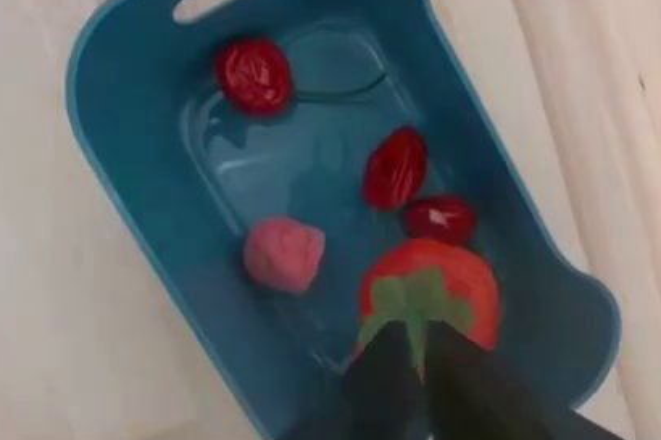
<question>How far do you have to raise or lower the gripper, in its own frame, to point straight at the red tomato @ (x=397, y=165), in cm?</question>
<answer>You need 2.0 centimeters up.</answer>
<question>How far should the hand move laterally to line up with the red tomato @ (x=397, y=165), in cm?</question>
<answer>About 0.3 centimeters left.</answer>
<question>Estimate depth: the red tomato @ (x=397, y=165). (Unit: cm)</question>
<answer>Around 17.7 centimeters.</answer>
